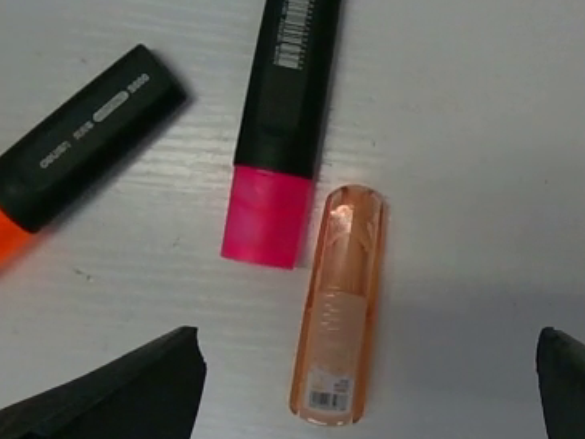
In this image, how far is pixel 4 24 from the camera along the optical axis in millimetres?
244

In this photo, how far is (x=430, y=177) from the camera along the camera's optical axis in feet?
0.72

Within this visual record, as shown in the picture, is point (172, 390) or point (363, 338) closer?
point (172, 390)

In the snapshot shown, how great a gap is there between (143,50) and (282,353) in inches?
4.54

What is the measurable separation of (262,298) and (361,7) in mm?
109

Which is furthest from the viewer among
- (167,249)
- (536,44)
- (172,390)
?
(167,249)

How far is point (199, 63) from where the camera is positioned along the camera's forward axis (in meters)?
0.23

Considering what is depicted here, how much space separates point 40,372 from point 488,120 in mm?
189

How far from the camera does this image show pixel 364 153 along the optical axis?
22.4cm

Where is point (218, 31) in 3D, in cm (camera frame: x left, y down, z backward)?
(2.5, -6.5, -23.1)

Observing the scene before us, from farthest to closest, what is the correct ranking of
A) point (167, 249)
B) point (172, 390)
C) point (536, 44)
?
1. point (167, 249)
2. point (536, 44)
3. point (172, 390)

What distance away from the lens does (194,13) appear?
23.2 cm

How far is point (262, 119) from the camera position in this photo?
0.21 m

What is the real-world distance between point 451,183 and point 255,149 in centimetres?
6.9

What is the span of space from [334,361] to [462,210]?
0.229 feet

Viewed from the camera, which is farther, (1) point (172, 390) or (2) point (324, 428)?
(2) point (324, 428)

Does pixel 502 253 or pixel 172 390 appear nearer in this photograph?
pixel 172 390

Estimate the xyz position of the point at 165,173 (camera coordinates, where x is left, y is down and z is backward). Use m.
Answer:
(0.044, -0.016, -0.236)

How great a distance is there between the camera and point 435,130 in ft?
0.72

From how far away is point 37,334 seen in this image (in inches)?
9.72

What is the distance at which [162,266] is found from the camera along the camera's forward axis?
9.37 inches

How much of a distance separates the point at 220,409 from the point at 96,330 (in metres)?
0.05

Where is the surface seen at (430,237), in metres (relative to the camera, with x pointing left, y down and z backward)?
(-0.049, 0.007, -0.221)
